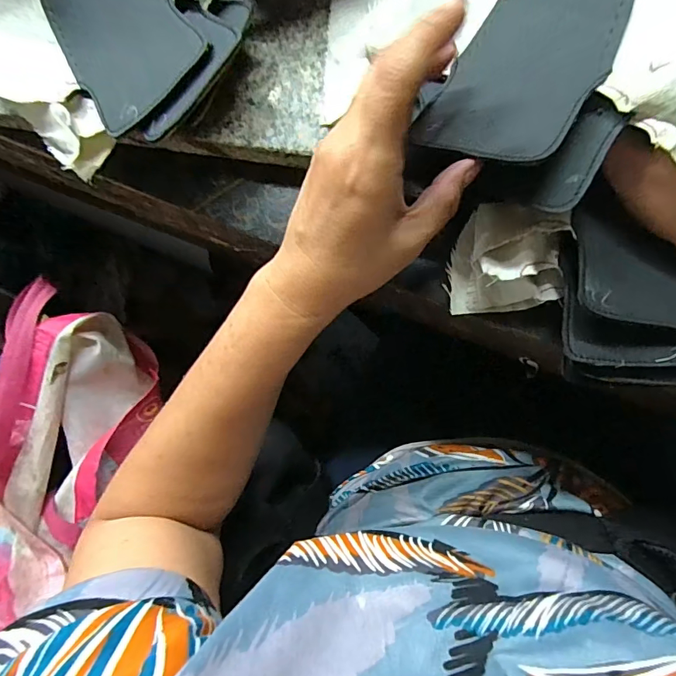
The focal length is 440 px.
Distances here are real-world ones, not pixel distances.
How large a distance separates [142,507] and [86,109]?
0.873ft

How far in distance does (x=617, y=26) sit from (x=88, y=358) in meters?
0.50

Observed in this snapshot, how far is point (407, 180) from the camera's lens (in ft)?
0.88

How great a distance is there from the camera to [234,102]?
0.31 m

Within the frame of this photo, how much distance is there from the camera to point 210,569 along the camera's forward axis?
26.2cm

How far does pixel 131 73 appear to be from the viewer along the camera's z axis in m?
0.30

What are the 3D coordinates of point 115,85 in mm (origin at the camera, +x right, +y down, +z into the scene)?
(-138, -156, 298)

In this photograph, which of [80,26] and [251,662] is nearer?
[251,662]

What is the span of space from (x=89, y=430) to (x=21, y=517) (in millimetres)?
100

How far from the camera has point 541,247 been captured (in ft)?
0.81

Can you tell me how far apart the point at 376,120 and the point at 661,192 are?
154mm

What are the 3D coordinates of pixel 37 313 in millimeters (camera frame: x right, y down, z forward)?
(-296, -21, 458)

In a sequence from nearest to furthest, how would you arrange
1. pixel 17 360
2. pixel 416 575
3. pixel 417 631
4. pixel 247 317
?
pixel 417 631 → pixel 416 575 → pixel 247 317 → pixel 17 360

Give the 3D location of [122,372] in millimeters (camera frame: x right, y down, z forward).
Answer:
(-235, 42, 498)

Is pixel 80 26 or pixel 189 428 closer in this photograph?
pixel 189 428

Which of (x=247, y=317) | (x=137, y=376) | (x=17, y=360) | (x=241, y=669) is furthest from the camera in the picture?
(x=137, y=376)

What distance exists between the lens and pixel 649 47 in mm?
209

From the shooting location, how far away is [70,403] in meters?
0.47

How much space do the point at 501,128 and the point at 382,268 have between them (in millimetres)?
94

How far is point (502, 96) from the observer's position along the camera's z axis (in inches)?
9.55

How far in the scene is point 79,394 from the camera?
470 millimetres

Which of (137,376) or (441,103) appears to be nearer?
(441,103)

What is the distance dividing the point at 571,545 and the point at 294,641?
196 mm
